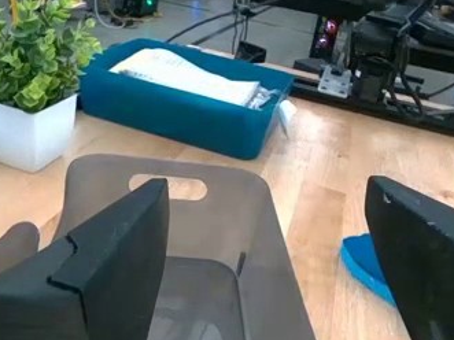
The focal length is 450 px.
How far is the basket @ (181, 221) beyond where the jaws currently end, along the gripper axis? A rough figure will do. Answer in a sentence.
That'd be 19 centimetres.
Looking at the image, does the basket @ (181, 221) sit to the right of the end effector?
no
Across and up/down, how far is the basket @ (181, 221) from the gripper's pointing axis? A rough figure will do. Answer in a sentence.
Shift 4 centimetres to the left and 13 centimetres down.
